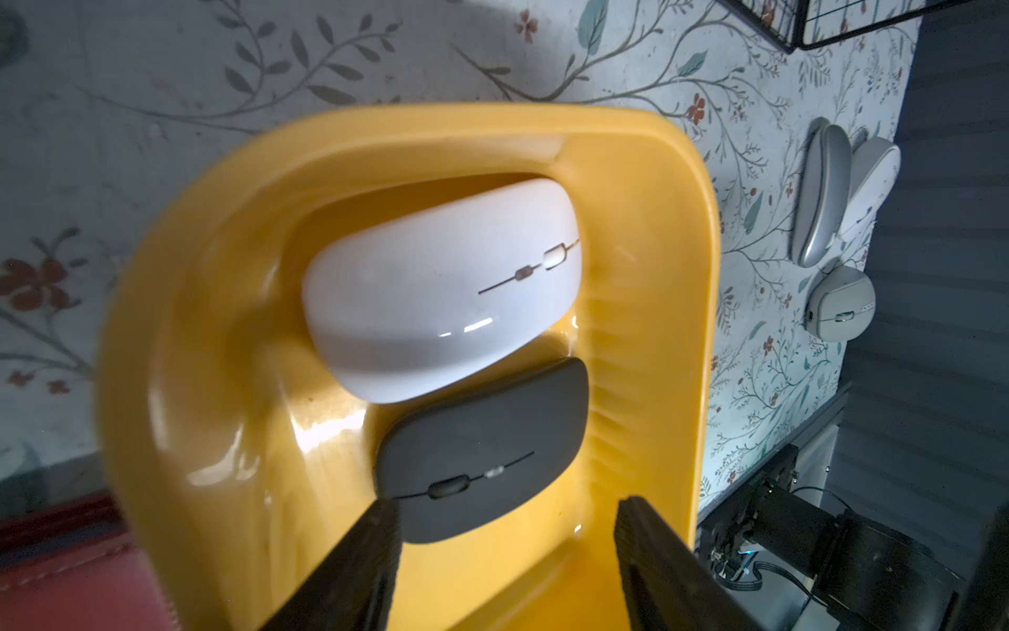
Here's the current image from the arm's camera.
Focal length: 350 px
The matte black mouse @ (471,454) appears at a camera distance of 0.133 meters.
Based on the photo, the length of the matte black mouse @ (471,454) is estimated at 0.098 meters.
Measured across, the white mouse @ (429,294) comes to 0.054 meters.
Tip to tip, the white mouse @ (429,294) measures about 0.104 meters.
